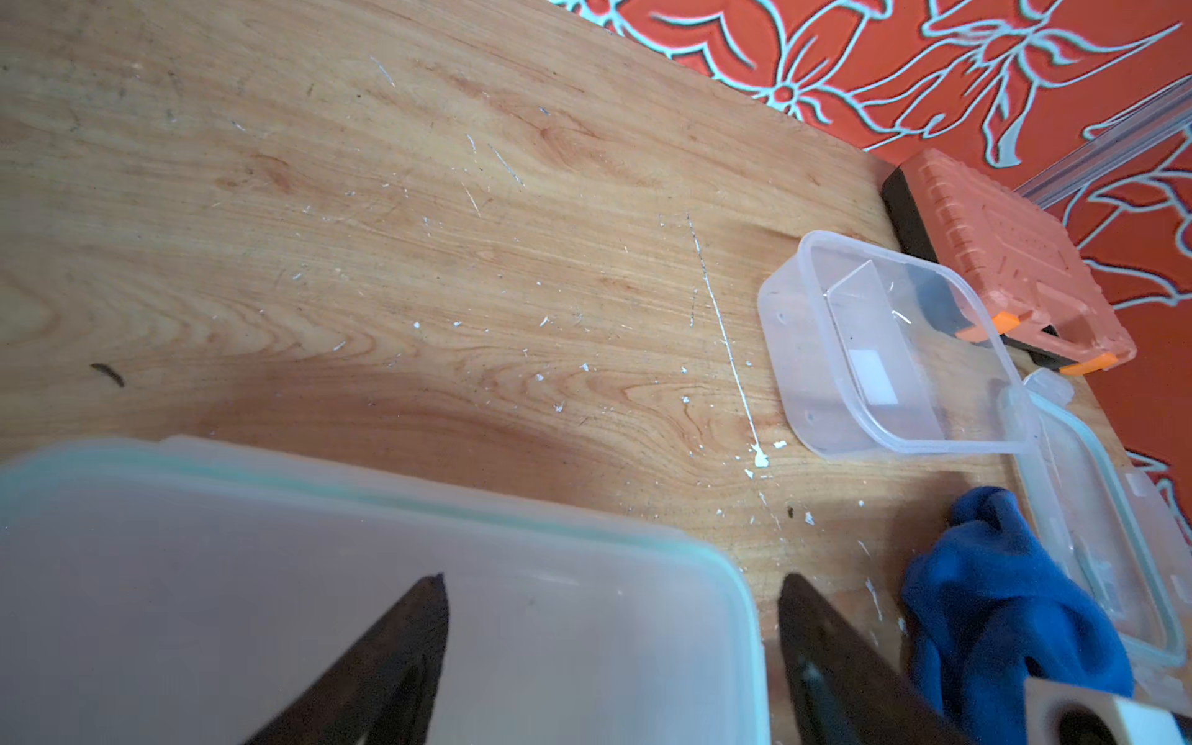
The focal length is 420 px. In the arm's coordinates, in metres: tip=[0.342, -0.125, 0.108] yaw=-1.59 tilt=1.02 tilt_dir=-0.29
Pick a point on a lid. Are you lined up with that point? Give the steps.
Lid: pixel (200, 567)
Spot straight below the gripper: (510, 597)
Error right in the picture: about -0.104 m
Error up in the picture: about 0.008 m
Picture right, in the arm's axes = (cos(yaw), sin(yaw)) = (cos(-1.59), sin(-1.59)) = (-0.019, -1.000)
Picture up, in the arm's axes = (-sin(yaw), cos(yaw)) = (1.000, -0.019)
Move = error right * picture right + error up * picture up = -0.104 * (-0.019, -1.000) + 0.008 * (1.000, -0.019) = (0.010, 0.104) m
Goal = tip + move = (0.342, -0.125) + (0.010, 0.104) = (0.352, -0.021) m
Distance to move = sqrt(0.010^2 + 0.104^2) = 0.104 m
Lined up (within 0.02 m)? 0.104 >= 0.02, so no
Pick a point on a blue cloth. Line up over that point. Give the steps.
Blue cloth: pixel (1012, 622)
Spot straight below the gripper: (510, 597)
Error right in the picture: about 0.247 m
Error up in the picture: about -0.010 m
Picture right, in the arm's axes = (cos(yaw), sin(yaw)) = (cos(-1.59), sin(-1.59)) = (-0.019, -1.000)
Picture up, in the arm's axes = (-sin(yaw), cos(yaw)) = (1.000, -0.019)
Move = error right * picture right + error up * picture up = 0.247 * (-0.019, -1.000) + (-0.010) * (1.000, -0.019) = (-0.015, -0.247) m
Goal = tip + move = (0.342, -0.125) + (-0.015, -0.247) = (0.327, -0.372) m
Distance to move = sqrt((-0.015)^2 + (-0.247)^2) = 0.247 m
Lined up already (within 0.02 m)? 0.247 >= 0.02, so no
